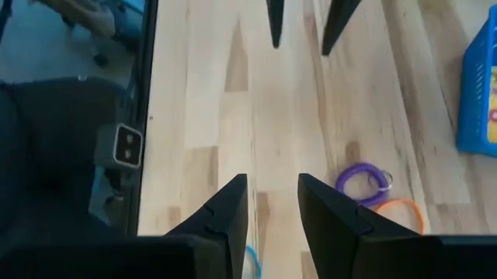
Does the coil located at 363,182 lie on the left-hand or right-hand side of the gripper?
right
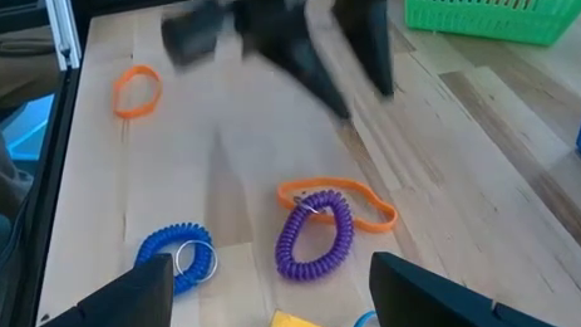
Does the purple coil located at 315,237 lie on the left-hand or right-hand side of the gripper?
right
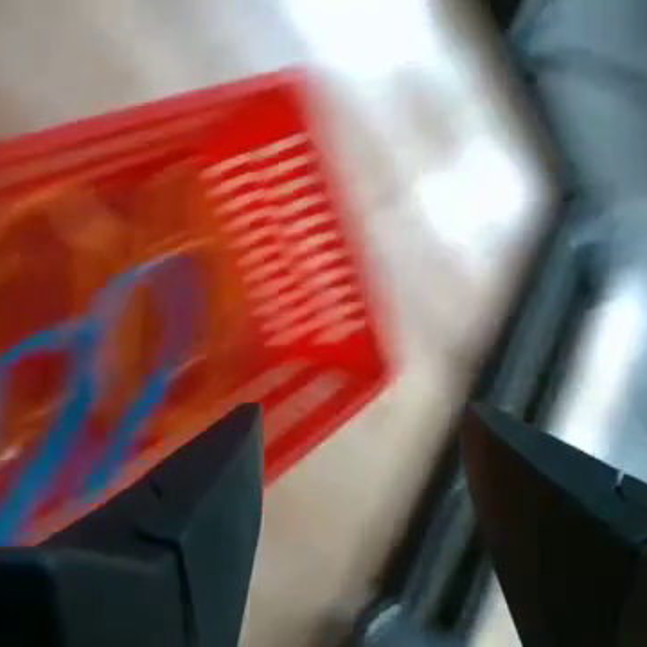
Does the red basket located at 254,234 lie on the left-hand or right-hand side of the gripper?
left
